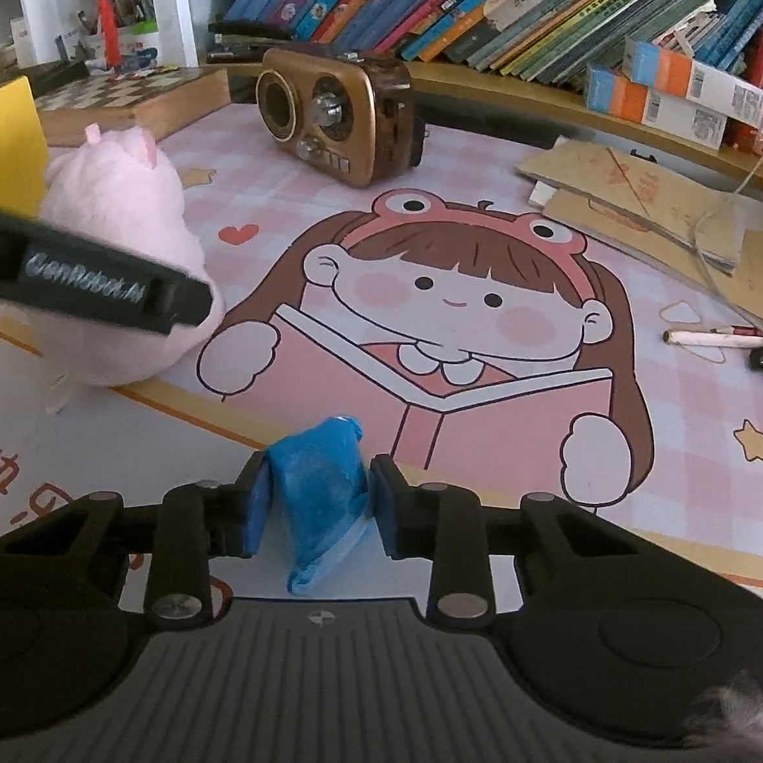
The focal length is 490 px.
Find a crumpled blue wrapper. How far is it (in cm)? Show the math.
Position in the image: (321, 484)
Edge pixels: (312, 427), (334, 569)
Size in the image = sqrt((334 - 312)^2 + (569 - 427)^2) = 144 px
True size ≈ 4.0 cm
Distance = focal length * true size / size in the image = 490 * 4.0 / 144 = 13.6 cm
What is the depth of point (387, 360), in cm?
20.8
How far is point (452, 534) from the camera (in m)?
0.075
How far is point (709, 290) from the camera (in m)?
0.227
